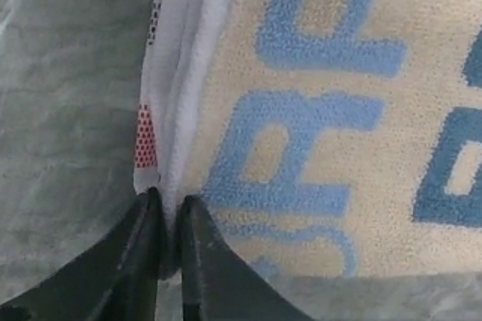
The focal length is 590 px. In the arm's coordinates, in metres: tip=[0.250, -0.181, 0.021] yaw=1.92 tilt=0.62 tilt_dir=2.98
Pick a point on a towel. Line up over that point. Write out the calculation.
Towel: pixel (412, 74)
Going straight down, the gripper lands at: (158, 189)
Error right in the image ~ 0.058 m
Error up in the image ~ 0.034 m
Image right, in the arm's axes = (cos(yaw), sin(yaw)) = (cos(1.92), sin(1.92)) = (-0.342, 0.940)
Image up, in the arm's axes = (-sin(yaw), cos(yaw)) = (-0.940, -0.342)
Move = error right * image right + error up * image up = 0.058 * (-0.342, 0.940) + 0.034 * (-0.940, -0.342) = (-0.052, 0.043) m
New position = tip + move = (0.250, -0.181) + (-0.052, 0.043) = (0.198, -0.138) m
Distance to move = sqrt((-0.052)**2 + 0.043**2) = 0.067 m
Lined up already (within 0.02 m)? 0.067 >= 0.02, so no
